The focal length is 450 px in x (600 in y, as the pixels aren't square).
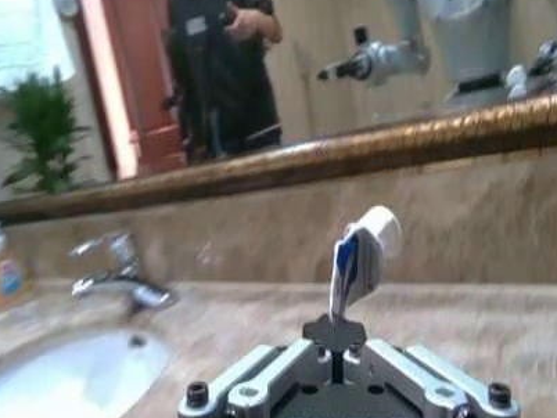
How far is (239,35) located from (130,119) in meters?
1.365

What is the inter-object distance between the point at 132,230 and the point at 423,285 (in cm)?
64.2

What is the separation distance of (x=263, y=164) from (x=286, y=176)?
3.9 cm

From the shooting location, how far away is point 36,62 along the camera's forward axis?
70.55 inches

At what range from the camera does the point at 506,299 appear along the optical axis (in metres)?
0.539

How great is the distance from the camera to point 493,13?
1211 mm

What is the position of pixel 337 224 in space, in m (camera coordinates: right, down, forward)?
(0.090, 0.018, 0.688)

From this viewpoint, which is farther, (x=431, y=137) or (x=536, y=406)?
(x=431, y=137)

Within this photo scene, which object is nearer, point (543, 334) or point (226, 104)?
point (543, 334)

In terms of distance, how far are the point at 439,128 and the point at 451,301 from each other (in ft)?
0.557

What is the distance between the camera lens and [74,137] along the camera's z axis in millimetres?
1519

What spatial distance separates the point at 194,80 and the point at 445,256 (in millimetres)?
1472

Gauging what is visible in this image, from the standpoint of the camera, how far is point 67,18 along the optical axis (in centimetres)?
189.7

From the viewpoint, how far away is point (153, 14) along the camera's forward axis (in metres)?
2.581

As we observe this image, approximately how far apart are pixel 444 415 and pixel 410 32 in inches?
59.70

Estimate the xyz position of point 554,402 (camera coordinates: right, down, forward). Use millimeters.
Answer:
(245, 129, 388)

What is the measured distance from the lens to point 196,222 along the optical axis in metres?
0.875

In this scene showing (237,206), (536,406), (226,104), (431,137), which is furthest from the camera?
(226,104)

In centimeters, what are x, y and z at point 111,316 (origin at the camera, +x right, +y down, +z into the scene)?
(-33.1, 15.9, 92.6)

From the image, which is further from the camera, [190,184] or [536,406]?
[190,184]

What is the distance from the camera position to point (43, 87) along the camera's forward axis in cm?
147.5

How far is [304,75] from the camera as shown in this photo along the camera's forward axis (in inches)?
110.73

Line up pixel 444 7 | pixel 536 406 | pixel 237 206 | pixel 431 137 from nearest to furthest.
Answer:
pixel 536 406, pixel 431 137, pixel 237 206, pixel 444 7
